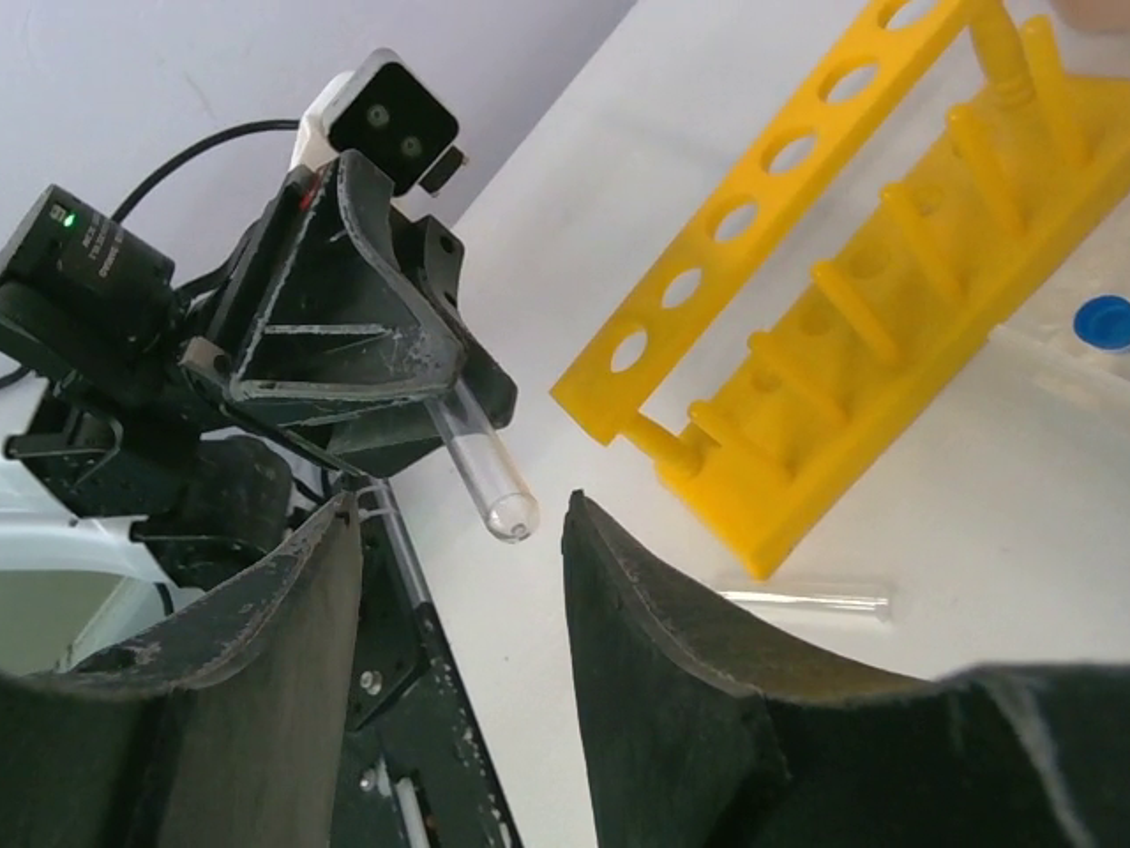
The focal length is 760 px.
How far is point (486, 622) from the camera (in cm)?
41.8
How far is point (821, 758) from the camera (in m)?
0.047
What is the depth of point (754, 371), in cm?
34.6
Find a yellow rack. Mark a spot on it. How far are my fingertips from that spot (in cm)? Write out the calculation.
Where the fingertips would meet: at (462, 511), depth ≈ 14.9 cm
Yellow rack: at (1060, 136), depth ≈ 27.4 cm
Forward = object depth - fingertip depth = 27.4 - 14.9 = 12.5 cm
Right of the fingertips ≈ 21.6 cm
Down from the fingertips ≈ -12.1 cm
Distance = √(forward² + right² + down²) = √(12.5² + 21.6² + (-12.1)²) = 27.7 cm
